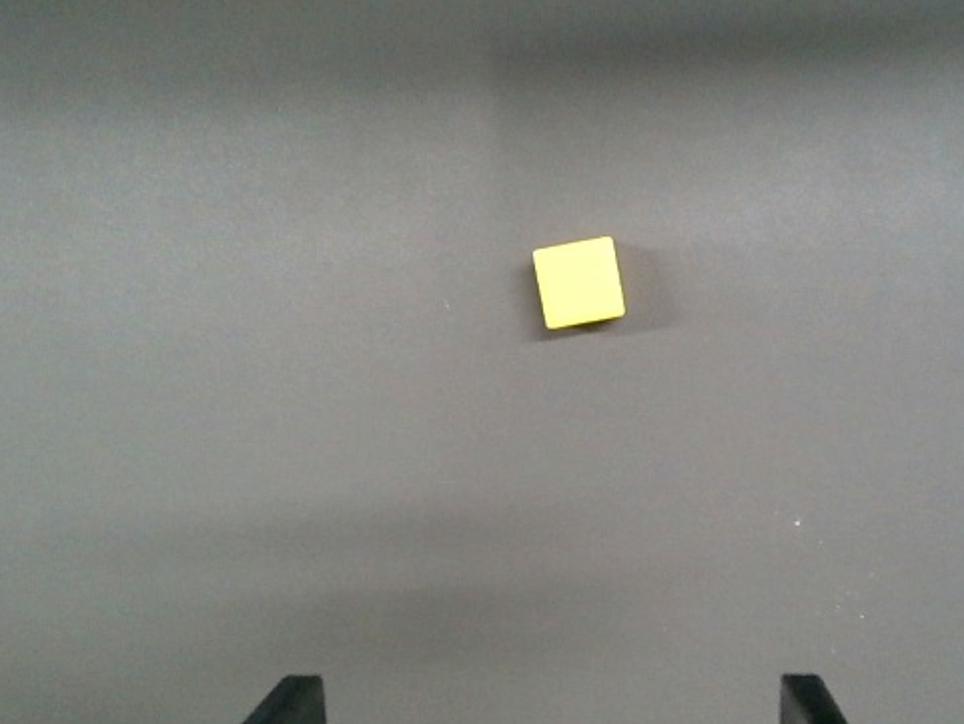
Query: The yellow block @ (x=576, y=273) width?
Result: 5.0 centimetres.
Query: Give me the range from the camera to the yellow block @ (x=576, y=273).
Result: 48.3 centimetres.
